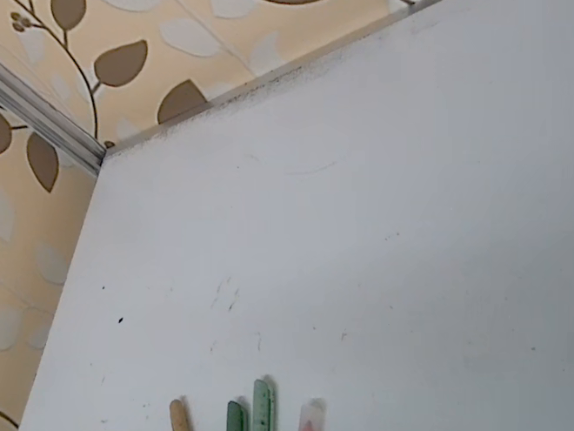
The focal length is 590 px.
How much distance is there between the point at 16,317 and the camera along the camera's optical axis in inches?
29.92

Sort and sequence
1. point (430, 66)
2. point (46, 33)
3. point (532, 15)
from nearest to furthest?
point (532, 15), point (430, 66), point (46, 33)

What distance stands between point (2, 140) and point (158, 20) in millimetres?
300

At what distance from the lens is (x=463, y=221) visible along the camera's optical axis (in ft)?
1.56

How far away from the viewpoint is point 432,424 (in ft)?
1.33

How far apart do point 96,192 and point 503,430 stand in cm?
62.6

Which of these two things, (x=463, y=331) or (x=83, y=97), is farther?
(x=83, y=97)

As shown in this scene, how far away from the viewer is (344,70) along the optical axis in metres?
0.64

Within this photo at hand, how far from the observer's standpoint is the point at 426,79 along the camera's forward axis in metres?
0.57

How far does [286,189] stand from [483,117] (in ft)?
0.59

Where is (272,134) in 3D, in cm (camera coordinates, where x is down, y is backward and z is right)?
(-8.1, -65.6, -2.1)

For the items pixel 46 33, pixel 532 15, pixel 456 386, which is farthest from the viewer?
pixel 46 33

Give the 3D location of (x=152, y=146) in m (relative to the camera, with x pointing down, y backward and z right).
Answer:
(-0.089, -0.800, -0.189)

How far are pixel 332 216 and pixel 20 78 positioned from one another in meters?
0.53

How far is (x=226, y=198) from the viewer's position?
0.65 m

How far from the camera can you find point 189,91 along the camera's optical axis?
786 millimetres

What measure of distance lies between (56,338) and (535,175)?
0.55m

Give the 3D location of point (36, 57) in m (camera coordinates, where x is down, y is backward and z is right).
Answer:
(-0.205, -0.764, -0.346)

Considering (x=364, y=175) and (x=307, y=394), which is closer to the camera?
(x=307, y=394)

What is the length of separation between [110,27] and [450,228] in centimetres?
46.6

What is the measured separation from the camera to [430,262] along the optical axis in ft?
1.54

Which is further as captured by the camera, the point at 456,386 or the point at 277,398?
the point at 277,398

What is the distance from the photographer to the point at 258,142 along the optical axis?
0.67 metres
